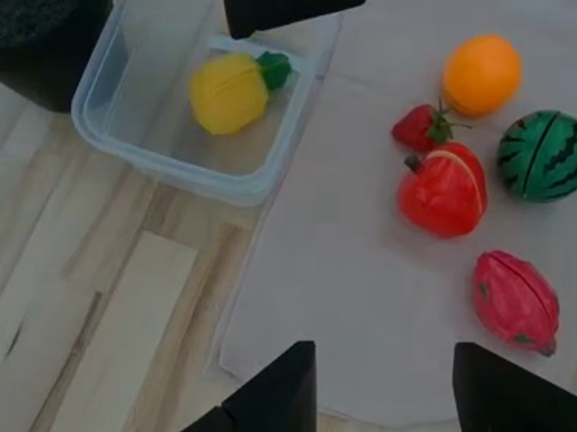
[request] Would denying that the watermelon is to the right of the red fruit near <446, 191> be a mistake?
[reply] yes
[request] If the arm is centered on the red fruit near <446, 191> and needs to be centered on the watermelon, does it move left or right in the camera view?
[reply] right
[request] Is the claim 'the small strawberry near <419, 127> is not on the right side of the photo' correct?
[reply] no
[request] Which direction would be a mistaken instruction for sliding from the pink dragon fruit near <517, 299> over to the small strawberry near <419, 127> in this image, left or right?
[reply] right
[request] Which of the watermelon or the pink dragon fruit near <517, 299> sits with a smaller gap to the image's upper border?
[reply] the watermelon
